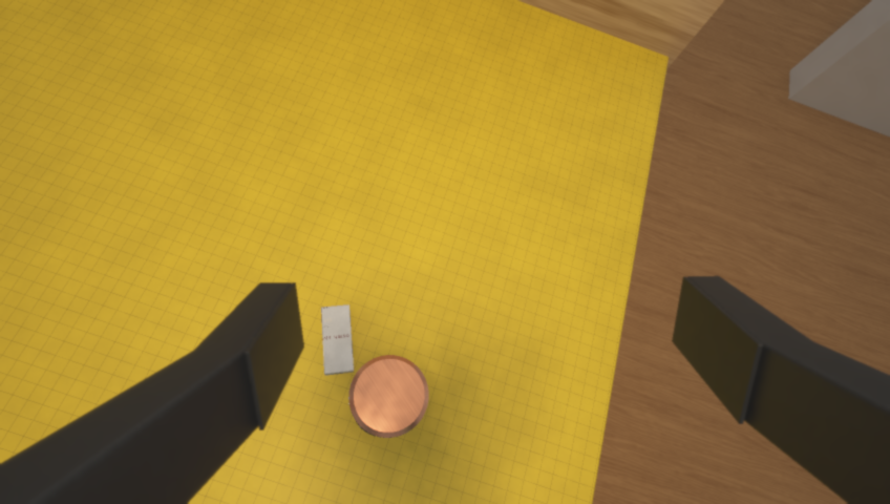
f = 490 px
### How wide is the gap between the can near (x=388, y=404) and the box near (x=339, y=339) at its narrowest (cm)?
1.2 cm

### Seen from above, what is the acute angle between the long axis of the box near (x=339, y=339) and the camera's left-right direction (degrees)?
82°

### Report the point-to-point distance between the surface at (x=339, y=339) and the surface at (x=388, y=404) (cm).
13.8 cm

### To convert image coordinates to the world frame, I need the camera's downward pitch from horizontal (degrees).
68°

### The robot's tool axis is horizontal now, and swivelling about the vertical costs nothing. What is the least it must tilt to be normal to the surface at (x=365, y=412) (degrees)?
90°

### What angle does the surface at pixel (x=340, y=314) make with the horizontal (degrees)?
0°

